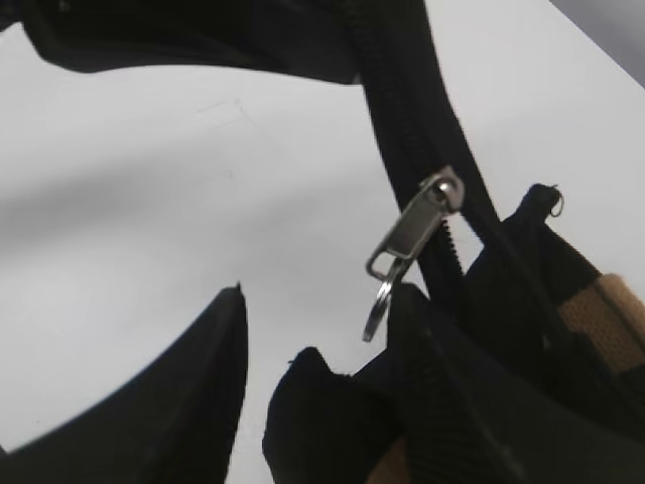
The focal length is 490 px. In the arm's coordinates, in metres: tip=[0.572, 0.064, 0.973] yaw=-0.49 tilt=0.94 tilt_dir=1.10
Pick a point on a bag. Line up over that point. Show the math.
Bag: at (507, 378)
Spot straight below the gripper: (321, 357)
Offset right in the picture ≈ 0.030 m
Offset up in the picture ≈ -0.020 m
Picture right, in the arm's axes = (cos(yaw), sin(yaw)) = (cos(-0.49), sin(-0.49)) = (0.882, -0.471)
Picture up, in the arm's axes = (-sin(yaw), cos(yaw)) = (0.471, 0.882)
Move = offset right × picture right + offset up × picture up = 0.030 × (0.882, -0.471) + (-0.020) × (0.471, 0.882) = (0.017, -0.032) m
Target = tip + move = (0.572, 0.064) + (0.017, -0.032) = (0.589, 0.032) m
Distance to move = √(0.017² + (-0.032)²) = 0.036 m
Lined up before moving (within 0.02 m)? 0.036 ≥ 0.02, so no
